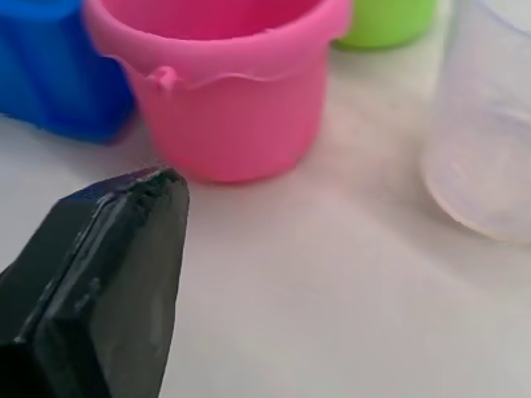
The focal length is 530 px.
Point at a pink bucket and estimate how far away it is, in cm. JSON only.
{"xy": [210, 89], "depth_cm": 20.2}
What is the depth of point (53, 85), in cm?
24.7
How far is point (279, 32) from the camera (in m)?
0.194
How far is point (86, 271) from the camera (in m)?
0.060
